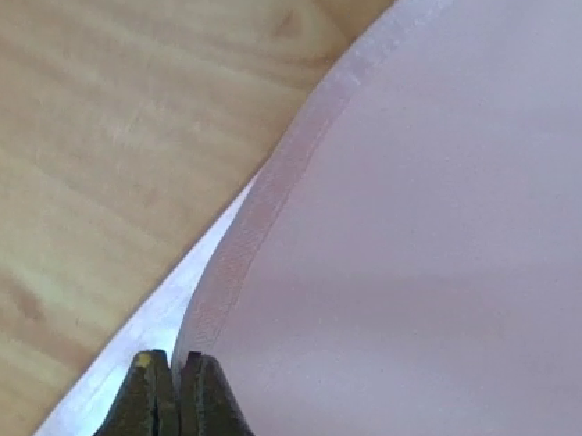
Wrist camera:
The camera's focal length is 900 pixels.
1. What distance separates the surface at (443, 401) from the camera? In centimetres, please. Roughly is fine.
Around 27 cm.
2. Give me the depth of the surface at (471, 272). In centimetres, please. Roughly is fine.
Around 25 cm.
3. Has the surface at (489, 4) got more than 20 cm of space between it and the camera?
Yes.
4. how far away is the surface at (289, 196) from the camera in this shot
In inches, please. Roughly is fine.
Around 10 in.
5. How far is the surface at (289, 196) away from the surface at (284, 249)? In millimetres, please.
Around 15 mm.
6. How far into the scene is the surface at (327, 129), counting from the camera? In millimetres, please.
Around 248 mm.
